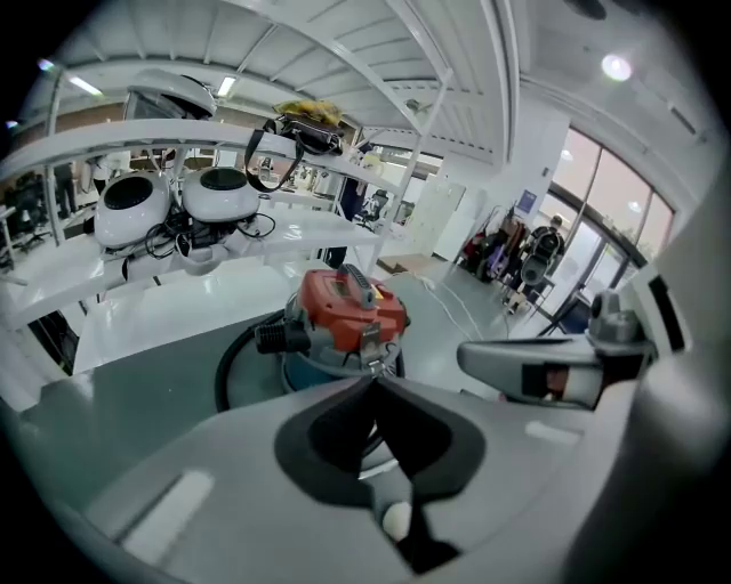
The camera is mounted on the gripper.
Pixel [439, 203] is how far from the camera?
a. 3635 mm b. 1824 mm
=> a
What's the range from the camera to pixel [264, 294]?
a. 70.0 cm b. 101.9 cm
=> b
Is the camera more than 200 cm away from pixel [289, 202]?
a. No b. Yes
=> a
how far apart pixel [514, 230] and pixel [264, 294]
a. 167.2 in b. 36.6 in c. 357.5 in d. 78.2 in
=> a
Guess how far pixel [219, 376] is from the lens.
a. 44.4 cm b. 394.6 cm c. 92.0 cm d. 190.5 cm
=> a
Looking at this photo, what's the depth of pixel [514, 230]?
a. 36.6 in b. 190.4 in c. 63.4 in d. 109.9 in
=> d
